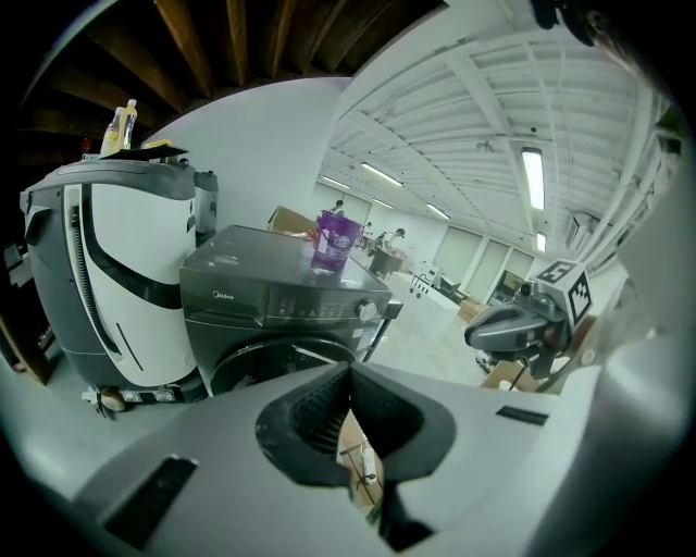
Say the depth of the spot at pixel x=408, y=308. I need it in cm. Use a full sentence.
The camera is separated from the spot at pixel x=408, y=308 by 322.8 centimetres.
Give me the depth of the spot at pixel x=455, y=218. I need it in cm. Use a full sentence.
The spot at pixel x=455, y=218 lies at roughly 505.0 centimetres from the camera.
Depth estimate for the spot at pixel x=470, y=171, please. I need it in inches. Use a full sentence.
The z-distance from the camera to the spot at pixel x=470, y=171 is 89.6 inches.
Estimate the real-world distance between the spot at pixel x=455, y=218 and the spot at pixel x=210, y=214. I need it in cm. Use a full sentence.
The distance separating the spot at pixel x=455, y=218 and the spot at pixel x=210, y=214 is roughly 658.9 centimetres.
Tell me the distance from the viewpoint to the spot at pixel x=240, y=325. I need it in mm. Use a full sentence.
The distance from the camera to the spot at pixel x=240, y=325 is 365 millimetres.
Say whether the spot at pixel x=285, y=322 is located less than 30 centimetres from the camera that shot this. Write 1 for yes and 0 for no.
0
